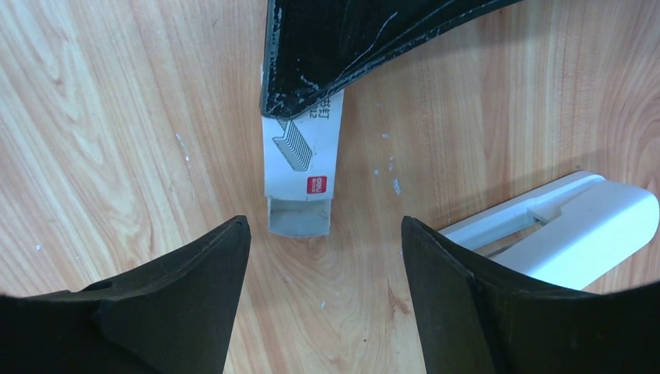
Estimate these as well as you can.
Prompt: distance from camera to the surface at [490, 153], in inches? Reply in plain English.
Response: The depth of the surface at [490, 153] is 6.6 inches.

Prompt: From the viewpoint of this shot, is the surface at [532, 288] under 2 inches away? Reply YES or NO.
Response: NO

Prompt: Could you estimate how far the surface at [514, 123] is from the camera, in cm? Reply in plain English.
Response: The surface at [514, 123] sits 16.4 centimetres from the camera.

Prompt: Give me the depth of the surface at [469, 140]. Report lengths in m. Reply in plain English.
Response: The camera sees the surface at [469, 140] at a depth of 0.164 metres.

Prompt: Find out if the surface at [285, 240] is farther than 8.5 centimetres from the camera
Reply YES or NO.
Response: YES

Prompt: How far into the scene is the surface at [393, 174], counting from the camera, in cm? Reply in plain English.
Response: The surface at [393, 174] appears at a camera distance of 16.6 centimetres.

